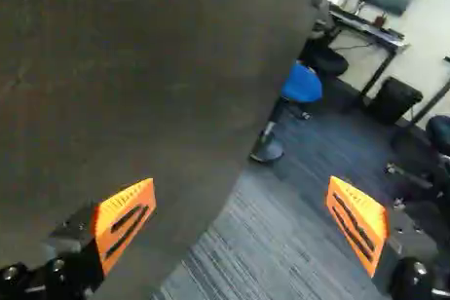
In a top-bottom mirrored copy of this photo, which side shows the black bin at (x=396, y=96), left or right? Right
Which side of centre would the black bin at (x=396, y=96) appear on in a copy of this photo wrongly mirrored left-to-right twice, right or left? Right
After a horizontal flip of this frame, like a selfie preview, where would the blue stool at (x=303, y=87) appear: right or left? Left
